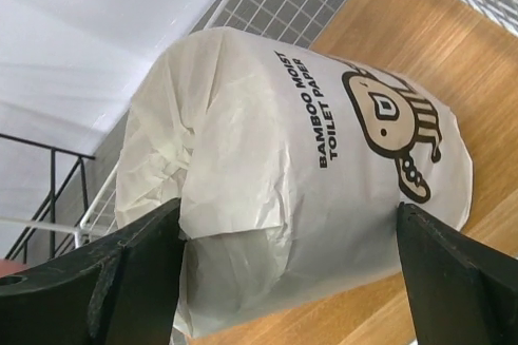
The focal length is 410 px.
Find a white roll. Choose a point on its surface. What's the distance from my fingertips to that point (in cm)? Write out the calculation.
Where the fingertips would meet: pixel (294, 215), depth ≈ 14.9 cm
White roll: pixel (290, 155), depth ≈ 11.5 cm
Forward = object depth - fingertip depth = 11.5 - 14.9 = -3.4 cm
Right of the fingertips ≈ 0.0 cm
Down from the fingertips ≈ -2.1 cm
Distance = sqrt(forward^2 + right^2 + down^2) = sqrt((-3.4)^2 + 0.0^2 + (-2.1)^2) = 4.0 cm
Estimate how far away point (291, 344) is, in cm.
23.9
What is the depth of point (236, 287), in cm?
12.2
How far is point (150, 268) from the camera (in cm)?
10.8
